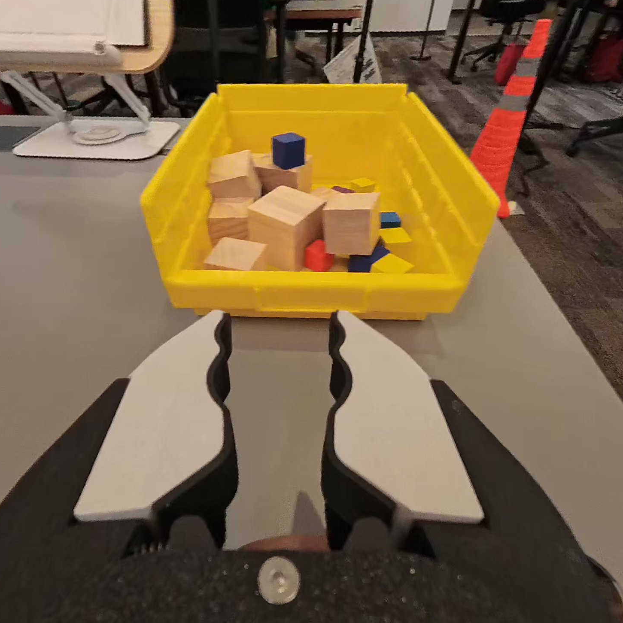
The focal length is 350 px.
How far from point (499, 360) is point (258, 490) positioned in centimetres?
19.5

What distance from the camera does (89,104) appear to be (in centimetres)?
292.4

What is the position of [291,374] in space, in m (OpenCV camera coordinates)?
(-0.016, 0.046, 0.243)

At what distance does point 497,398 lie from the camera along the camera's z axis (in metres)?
0.239

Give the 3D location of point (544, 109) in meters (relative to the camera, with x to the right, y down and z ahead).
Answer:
(1.872, -1.619, 3.180)

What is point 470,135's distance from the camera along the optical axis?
8.845 feet

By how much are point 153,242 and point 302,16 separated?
7.162ft

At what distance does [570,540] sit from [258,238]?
295 mm

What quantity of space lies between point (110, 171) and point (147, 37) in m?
0.164

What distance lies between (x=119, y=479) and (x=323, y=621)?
0.143ft

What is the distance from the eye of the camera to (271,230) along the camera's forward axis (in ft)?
0.998

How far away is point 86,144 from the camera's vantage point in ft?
1.757

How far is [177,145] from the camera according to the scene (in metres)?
0.272

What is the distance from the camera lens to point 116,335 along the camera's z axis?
0.851ft

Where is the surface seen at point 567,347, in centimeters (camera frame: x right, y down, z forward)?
(18.9, 3.0, 27.6)

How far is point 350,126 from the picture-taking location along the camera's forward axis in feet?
1.422

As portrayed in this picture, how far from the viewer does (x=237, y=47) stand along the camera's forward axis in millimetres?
1520

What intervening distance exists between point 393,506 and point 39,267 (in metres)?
0.386
